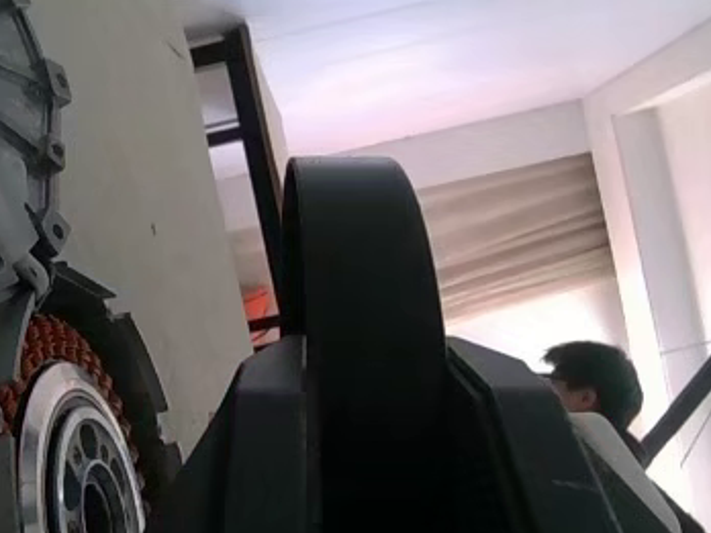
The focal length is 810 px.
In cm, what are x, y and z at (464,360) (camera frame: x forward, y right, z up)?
(8.4, 1.1, -1.0)

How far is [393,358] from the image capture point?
0.084 metres

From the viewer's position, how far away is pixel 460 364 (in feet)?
0.277

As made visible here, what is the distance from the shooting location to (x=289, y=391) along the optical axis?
75 millimetres

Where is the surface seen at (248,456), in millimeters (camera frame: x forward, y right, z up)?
(66, -9, -16)

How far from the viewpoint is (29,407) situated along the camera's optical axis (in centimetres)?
13.4

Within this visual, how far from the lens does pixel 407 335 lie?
8.6 cm

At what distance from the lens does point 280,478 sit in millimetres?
64

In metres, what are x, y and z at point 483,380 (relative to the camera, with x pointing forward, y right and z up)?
(0.077, 0.012, -0.011)

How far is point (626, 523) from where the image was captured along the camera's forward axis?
0.217 feet

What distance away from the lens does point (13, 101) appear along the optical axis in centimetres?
15.6

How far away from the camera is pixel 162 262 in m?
0.383
